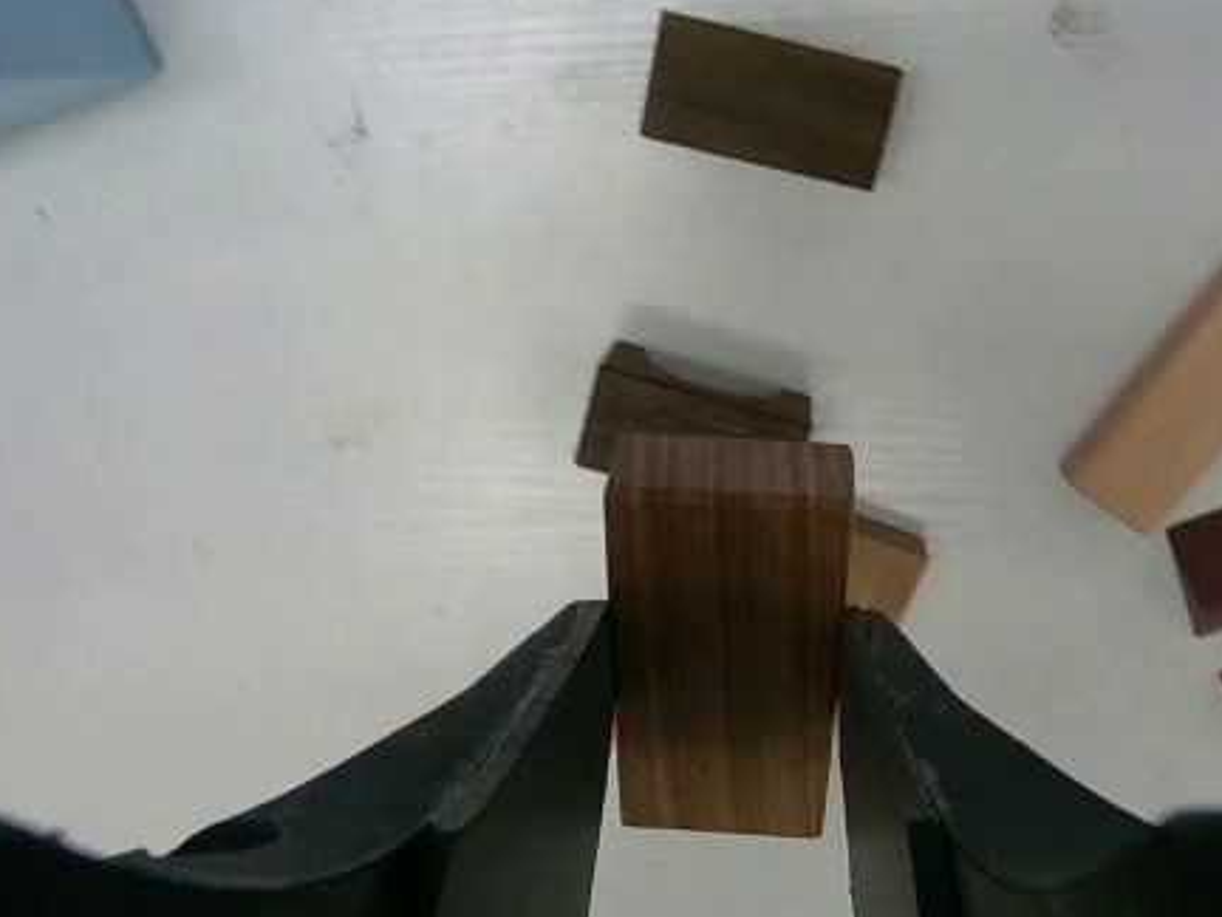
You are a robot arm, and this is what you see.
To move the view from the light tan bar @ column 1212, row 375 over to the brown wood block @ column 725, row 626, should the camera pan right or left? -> left
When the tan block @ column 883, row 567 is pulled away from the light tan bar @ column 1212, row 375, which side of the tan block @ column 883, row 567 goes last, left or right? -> right
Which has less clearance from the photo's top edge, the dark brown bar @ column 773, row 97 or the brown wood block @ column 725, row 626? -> the dark brown bar
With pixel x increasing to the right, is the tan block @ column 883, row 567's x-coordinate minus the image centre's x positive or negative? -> positive
